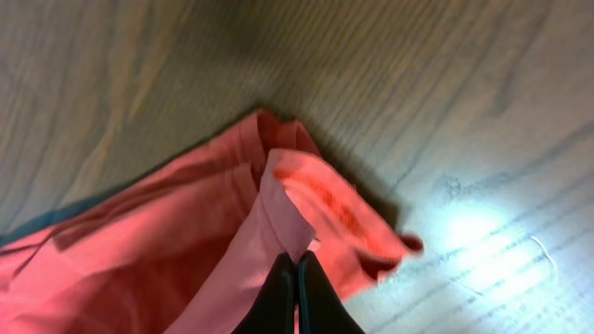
Can you tell how far the spot at pixel column 165, row 291 is from the camera? Give it in mm. Leave out the unit.
230
Report the depth value at the spot at pixel column 154, row 244. Give it in mm. Leave out the unit.
222
Length of the straight line joining the spot at pixel column 459, row 133 and the spot at pixel column 339, row 191? Give it in mm. Leave out the unit.
77
